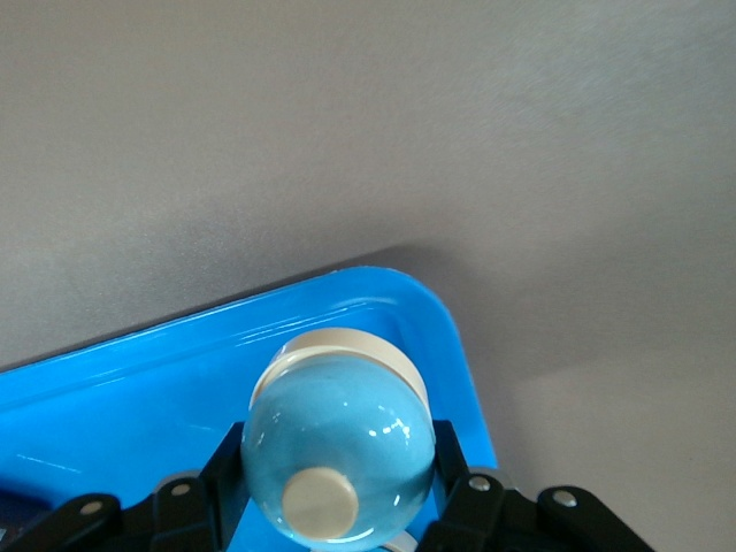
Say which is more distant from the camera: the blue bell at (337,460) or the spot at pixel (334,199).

It would be the spot at pixel (334,199).

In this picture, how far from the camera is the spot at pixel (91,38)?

About 19.6 centimetres from the camera.

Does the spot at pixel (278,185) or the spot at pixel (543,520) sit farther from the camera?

Probably the spot at pixel (278,185).

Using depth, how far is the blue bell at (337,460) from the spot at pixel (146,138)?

That's roughly 17.1 centimetres.

